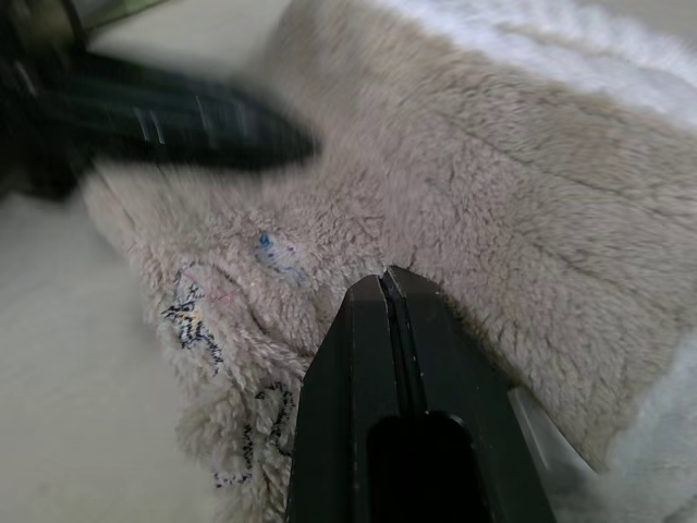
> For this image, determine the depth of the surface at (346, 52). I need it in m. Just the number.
0.115
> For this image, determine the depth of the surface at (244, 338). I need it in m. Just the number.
0.086
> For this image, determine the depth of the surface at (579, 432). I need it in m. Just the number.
0.070
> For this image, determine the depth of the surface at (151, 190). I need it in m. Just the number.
0.111
